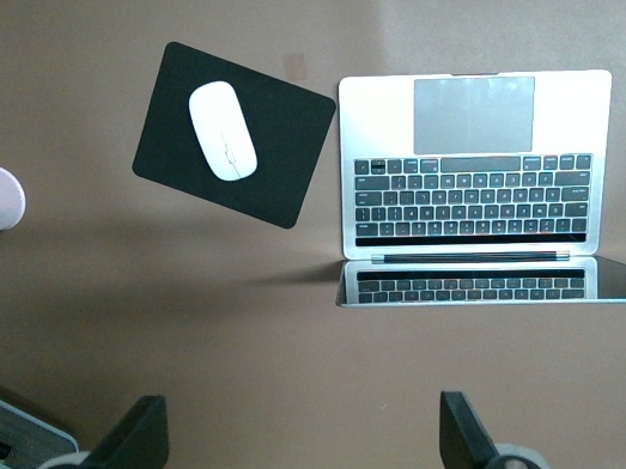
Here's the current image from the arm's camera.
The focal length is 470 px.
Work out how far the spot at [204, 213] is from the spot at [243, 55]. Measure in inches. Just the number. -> 7.4
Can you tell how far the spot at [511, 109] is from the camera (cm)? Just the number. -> 50.5
